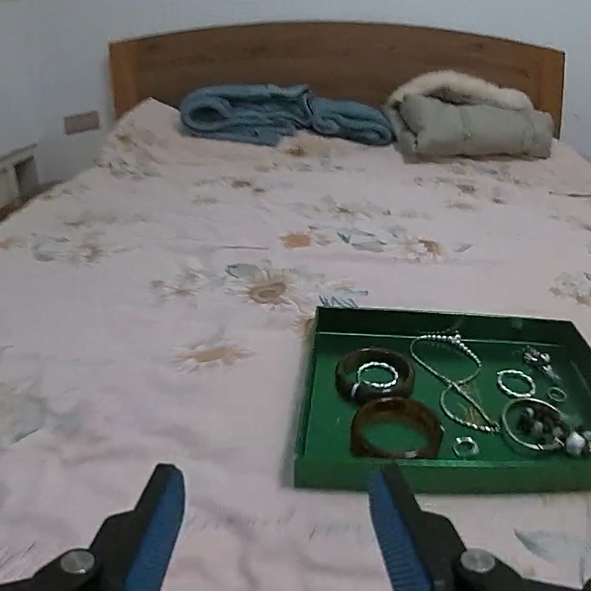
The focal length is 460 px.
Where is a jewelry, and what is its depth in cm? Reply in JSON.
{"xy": [410, 413], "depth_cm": 37.7}
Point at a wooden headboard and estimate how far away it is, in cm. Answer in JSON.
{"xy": [348, 60], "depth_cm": 147.0}
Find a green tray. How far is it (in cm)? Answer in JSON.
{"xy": [323, 463], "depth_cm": 30.8}
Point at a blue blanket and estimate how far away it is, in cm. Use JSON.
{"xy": [244, 114], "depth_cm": 130.6}
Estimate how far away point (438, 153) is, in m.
1.21
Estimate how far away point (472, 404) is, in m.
0.39
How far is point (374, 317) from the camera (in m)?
0.48
